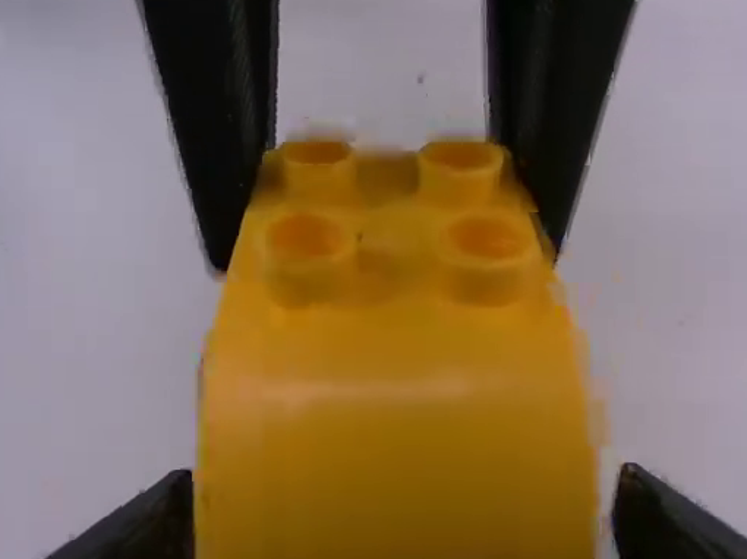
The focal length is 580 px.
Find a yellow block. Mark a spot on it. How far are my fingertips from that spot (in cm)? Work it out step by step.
Where the fingertips would meet: at (408, 499), depth: about 9.5 cm
Yellow block: at (397, 457), depth: about 4.9 cm
Ahead = object depth - fingertip depth = 4.9 - 9.5 = -4.6 cm
Right of the fingertips: about -0.1 cm
Down from the fingertips: about -2.1 cm
Total distance = sqrt(ahead^2 + right^2 + down^2) = sqrt((-4.6)^2 + (-0.1)^2 + (-2.1)^2) = 5.1 cm
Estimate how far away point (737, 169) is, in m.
0.193
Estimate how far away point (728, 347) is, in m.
0.143
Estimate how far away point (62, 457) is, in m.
0.119
